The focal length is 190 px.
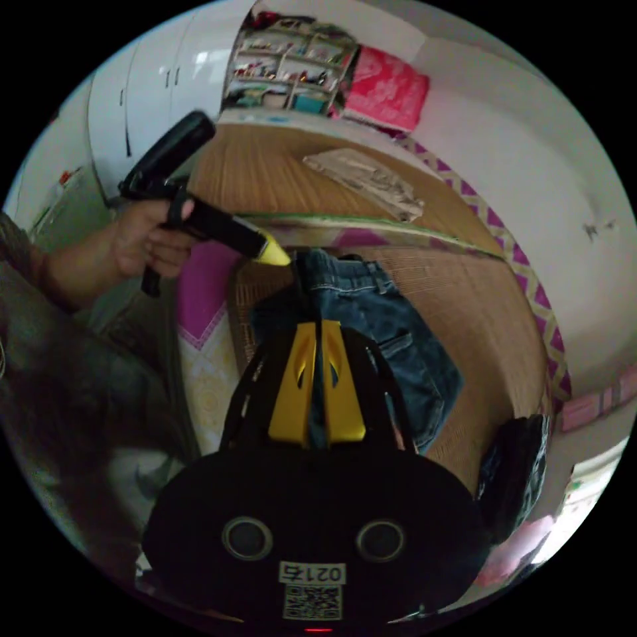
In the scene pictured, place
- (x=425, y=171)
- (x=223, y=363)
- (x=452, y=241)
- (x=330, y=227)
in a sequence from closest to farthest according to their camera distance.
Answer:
(x=223, y=363)
(x=330, y=227)
(x=452, y=241)
(x=425, y=171)

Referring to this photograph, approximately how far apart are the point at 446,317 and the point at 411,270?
0.161m

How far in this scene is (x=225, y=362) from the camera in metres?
0.283

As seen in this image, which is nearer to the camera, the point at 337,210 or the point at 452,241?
the point at 337,210

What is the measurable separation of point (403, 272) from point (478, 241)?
1.010 metres

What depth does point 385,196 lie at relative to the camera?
0.571m

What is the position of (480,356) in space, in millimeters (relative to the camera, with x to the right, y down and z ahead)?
(491, 103, 449)

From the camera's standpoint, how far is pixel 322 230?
1.484 ft

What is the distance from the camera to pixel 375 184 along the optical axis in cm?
58.7

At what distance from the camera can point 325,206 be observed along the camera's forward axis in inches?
18.56

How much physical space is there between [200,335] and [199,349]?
0.025 metres

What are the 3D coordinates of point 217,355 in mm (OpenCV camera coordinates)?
(-168, 54, 279)

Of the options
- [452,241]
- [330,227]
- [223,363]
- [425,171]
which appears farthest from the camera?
[425,171]

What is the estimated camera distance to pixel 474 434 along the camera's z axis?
1.102 ft

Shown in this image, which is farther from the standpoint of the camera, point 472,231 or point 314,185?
point 472,231

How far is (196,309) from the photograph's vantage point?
0.300m

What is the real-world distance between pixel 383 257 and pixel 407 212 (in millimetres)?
307

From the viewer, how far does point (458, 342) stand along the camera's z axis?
0.429 meters

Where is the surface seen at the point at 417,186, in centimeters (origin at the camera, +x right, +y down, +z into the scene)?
(58.8, -82.8, 87.2)

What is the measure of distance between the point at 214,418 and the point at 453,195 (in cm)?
213.5

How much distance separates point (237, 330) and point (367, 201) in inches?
22.14

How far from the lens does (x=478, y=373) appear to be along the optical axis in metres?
0.419

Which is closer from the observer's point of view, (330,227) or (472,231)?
(330,227)
